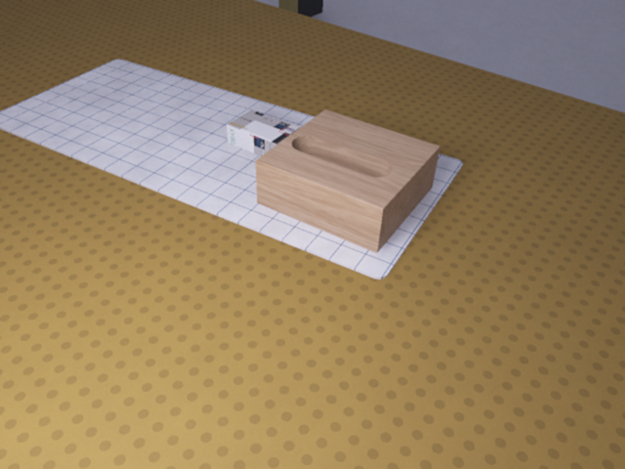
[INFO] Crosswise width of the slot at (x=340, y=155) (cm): 3.5
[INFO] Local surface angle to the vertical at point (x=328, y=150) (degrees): 0
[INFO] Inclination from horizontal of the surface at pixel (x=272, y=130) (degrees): 0
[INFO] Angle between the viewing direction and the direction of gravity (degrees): 50
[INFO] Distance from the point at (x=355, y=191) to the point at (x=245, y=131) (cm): 20.0
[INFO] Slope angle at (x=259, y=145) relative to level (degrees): 90
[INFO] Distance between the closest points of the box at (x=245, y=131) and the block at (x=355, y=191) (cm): 2.7
